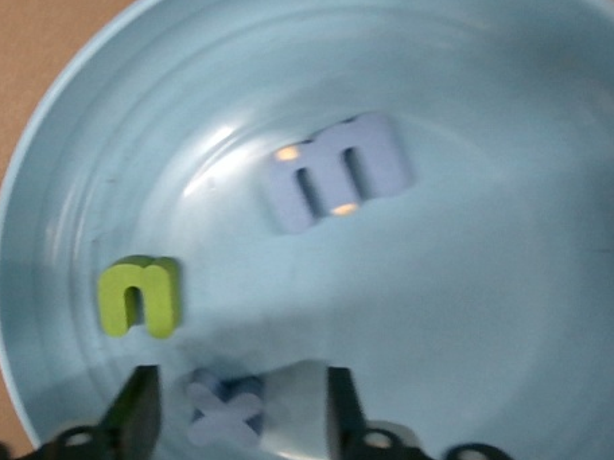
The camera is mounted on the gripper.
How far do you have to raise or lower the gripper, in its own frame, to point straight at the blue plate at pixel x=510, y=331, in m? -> Up by 0.028 m.
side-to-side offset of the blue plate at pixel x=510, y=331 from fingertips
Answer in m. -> Right by 0.082 m.
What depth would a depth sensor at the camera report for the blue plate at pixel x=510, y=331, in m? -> Approximately 0.156 m.
